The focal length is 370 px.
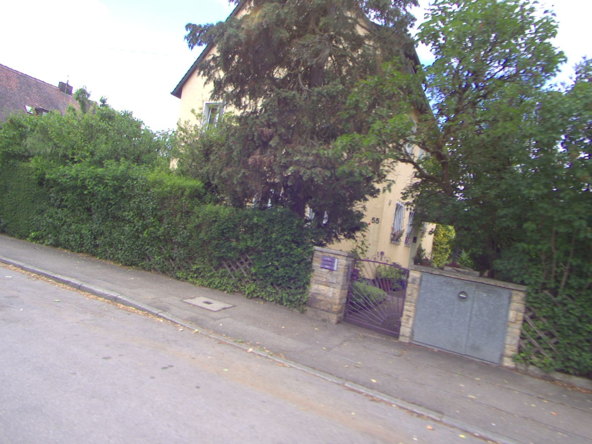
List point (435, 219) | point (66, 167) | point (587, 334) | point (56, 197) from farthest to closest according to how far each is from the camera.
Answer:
point (56, 197), point (66, 167), point (435, 219), point (587, 334)

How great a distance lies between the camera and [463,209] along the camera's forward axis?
590 centimetres

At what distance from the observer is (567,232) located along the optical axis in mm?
4374

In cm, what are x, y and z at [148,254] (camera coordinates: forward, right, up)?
(815, -327, -69)

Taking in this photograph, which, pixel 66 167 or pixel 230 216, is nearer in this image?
pixel 230 216

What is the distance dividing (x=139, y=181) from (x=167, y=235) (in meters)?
1.36

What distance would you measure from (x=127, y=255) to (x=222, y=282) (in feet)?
9.38

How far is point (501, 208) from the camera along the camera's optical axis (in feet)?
17.8

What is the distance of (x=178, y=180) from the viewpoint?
801 centimetres

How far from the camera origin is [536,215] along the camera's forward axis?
4708 millimetres

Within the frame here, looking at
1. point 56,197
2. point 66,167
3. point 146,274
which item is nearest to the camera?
point 146,274

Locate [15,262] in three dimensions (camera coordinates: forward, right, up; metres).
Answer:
(7.64, -5.81, -0.81)

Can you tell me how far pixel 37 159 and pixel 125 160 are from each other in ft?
9.65

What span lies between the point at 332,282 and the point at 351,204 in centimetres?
162

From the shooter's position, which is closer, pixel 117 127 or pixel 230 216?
pixel 230 216

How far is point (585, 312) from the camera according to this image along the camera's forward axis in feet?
15.1

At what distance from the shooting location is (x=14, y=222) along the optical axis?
11030mm

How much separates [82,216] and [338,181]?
23.0ft

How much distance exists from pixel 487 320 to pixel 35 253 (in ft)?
32.5

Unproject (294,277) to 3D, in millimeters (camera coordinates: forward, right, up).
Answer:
(6558, -31, -969)

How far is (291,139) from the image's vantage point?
21.4ft

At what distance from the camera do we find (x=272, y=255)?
674cm
